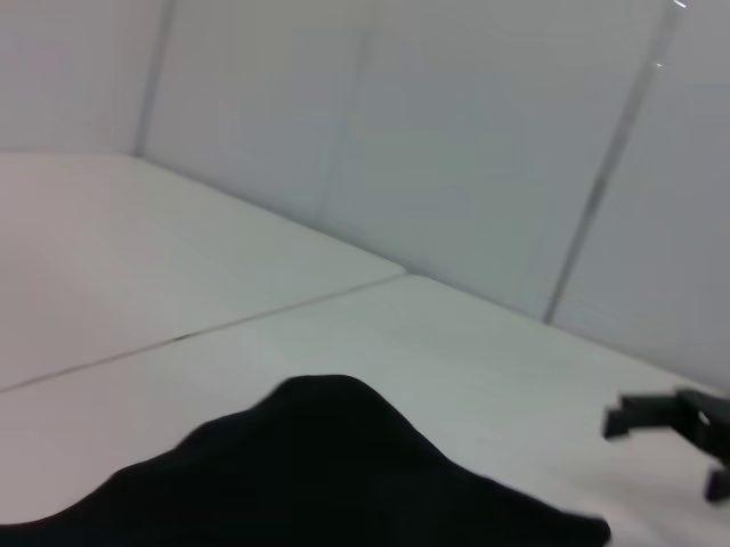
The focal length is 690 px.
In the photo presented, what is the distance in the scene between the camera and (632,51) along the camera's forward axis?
737mm

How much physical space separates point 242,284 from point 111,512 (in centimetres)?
37.6

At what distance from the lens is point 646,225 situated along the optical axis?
761 mm

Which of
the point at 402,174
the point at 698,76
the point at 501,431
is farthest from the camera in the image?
the point at 402,174

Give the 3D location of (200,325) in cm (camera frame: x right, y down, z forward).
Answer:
(-13.3, 4.1, 59.2)

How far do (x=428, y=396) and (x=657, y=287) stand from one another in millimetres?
343

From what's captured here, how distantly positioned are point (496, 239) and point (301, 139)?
30.5 centimetres

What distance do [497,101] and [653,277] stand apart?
0.867ft

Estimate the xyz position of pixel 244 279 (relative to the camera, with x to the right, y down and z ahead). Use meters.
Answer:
(-0.117, 0.003, 0.723)

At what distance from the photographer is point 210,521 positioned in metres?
0.358

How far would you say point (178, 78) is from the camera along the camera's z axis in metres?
1.035

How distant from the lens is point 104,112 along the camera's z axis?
1024 mm

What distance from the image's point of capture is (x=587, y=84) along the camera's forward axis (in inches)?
30.07

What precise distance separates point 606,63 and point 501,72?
0.115m

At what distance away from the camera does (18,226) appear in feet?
2.296

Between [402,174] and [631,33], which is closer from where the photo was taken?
[631,33]

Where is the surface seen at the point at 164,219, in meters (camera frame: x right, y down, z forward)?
(-0.232, -0.070, 0.841)

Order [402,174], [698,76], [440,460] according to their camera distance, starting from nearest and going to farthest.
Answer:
[440,460] < [698,76] < [402,174]

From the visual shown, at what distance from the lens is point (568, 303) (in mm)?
815

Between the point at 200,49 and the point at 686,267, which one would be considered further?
the point at 200,49

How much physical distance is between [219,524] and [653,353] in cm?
58.6

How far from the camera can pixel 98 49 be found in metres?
0.975
